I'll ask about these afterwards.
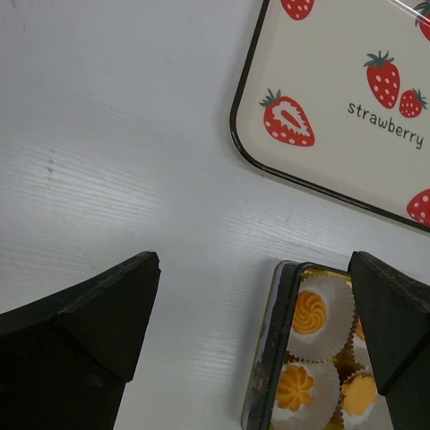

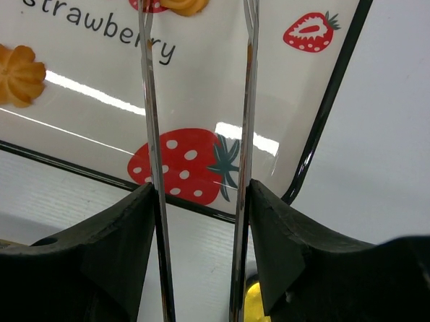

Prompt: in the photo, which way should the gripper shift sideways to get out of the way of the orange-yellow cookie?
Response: Right

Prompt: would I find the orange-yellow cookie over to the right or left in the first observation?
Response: Right

